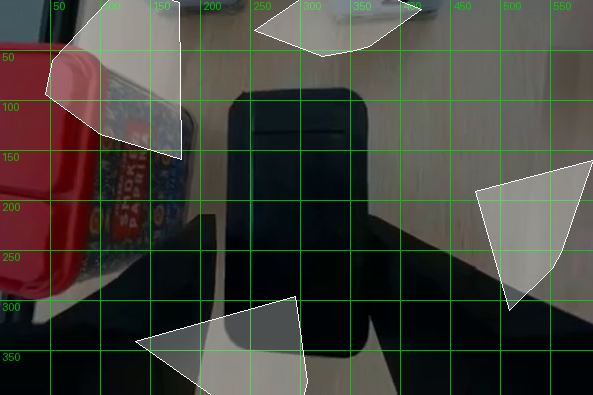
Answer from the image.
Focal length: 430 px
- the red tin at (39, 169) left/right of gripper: left
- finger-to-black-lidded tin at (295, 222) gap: 0.8 inches
